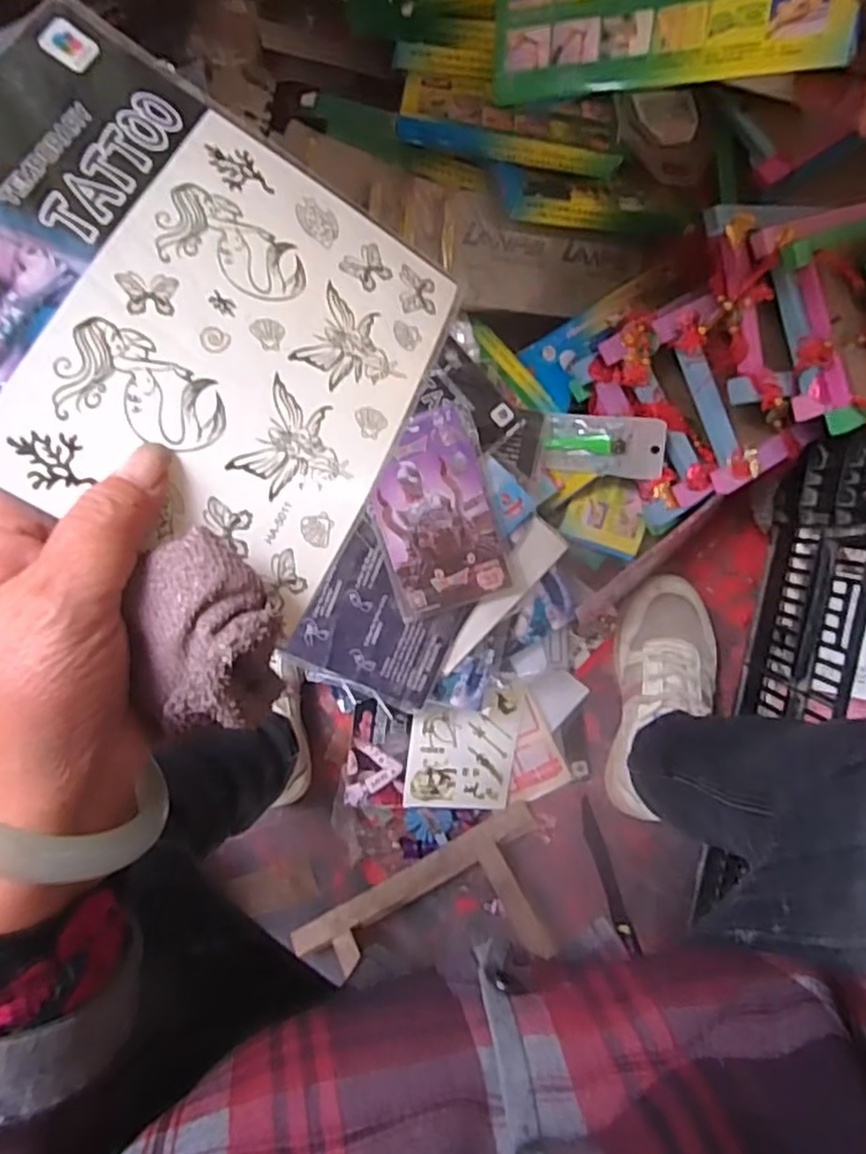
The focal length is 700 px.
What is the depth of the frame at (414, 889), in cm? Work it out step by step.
Edge pixels: (290, 946), (537, 912)
Real size ≈ 24.9 cm
Size in pixels = √((537 − 290)² + (946 − 912)²) = 249 px
Depth = focal length × real size / size in pixels = 700 × 24.9 / 249 = 70.0 cm
